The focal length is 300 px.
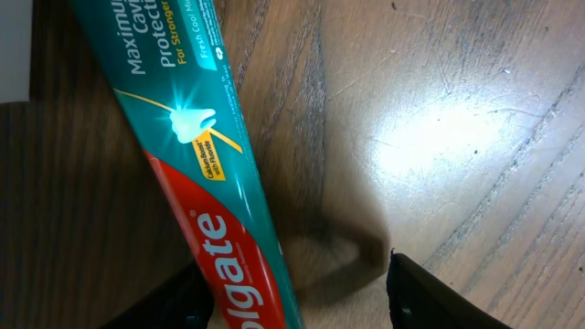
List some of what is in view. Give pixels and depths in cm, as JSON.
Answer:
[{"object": "Colgate toothpaste", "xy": [191, 156], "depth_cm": 6.8}]

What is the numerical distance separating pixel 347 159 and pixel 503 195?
2.09 inches

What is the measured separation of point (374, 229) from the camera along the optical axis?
9.5 centimetres

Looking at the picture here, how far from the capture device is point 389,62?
8.0 centimetres

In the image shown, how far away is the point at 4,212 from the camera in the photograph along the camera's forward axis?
85 mm

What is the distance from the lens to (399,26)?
77mm

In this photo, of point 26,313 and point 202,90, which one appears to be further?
point 26,313

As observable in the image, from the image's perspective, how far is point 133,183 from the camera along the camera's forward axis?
0.279 ft

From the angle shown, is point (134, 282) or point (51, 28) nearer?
point (51, 28)

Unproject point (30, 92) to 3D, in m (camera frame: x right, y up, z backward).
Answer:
(-0.068, 0.019, -0.076)

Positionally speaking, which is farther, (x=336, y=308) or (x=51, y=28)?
(x=336, y=308)

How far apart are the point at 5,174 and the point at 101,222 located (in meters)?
0.028

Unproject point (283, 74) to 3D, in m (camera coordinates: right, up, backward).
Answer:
(-0.003, 0.024, -0.079)

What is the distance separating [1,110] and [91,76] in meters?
0.026

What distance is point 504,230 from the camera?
99 millimetres

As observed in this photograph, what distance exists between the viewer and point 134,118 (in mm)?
67

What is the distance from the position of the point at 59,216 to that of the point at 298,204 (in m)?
0.070

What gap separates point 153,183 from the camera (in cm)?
8.5
